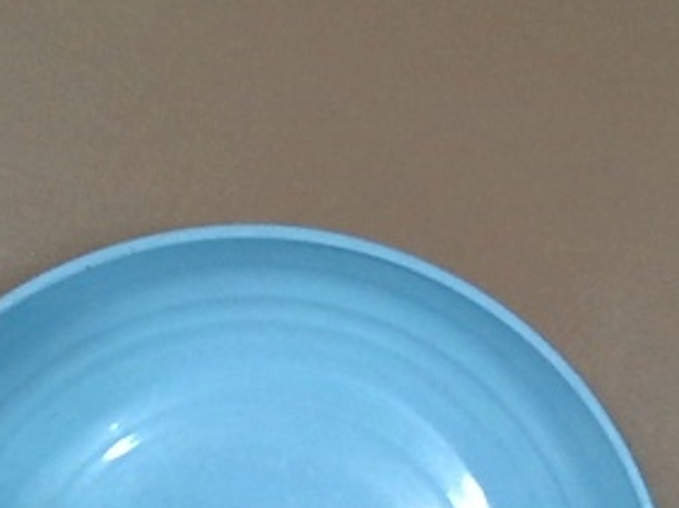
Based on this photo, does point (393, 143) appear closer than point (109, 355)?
No

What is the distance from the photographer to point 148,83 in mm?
248

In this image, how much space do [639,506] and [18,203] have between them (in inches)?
6.66

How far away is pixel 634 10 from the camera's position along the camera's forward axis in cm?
26.2

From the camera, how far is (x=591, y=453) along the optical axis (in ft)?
0.709

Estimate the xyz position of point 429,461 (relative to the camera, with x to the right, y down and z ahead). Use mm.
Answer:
(22, 51, 227)

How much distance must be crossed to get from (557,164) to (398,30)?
2.17 inches

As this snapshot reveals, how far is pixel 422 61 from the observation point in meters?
0.255

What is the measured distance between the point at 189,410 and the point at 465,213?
0.288 ft

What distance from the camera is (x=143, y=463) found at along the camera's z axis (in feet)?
0.737

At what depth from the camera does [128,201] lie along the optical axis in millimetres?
243

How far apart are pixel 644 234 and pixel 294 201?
3.70 inches

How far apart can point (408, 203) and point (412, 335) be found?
0.129 ft

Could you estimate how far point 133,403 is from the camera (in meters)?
0.226

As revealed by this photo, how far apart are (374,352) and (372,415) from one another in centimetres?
1.6

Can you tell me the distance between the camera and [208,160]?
24.6 centimetres

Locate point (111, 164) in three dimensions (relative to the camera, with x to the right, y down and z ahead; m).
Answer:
(-0.057, -0.022, 0.244)

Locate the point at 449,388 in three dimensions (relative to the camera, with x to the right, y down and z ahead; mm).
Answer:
(27, 33, 226)

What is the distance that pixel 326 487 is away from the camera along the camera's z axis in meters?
0.226

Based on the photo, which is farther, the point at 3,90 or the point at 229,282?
the point at 3,90
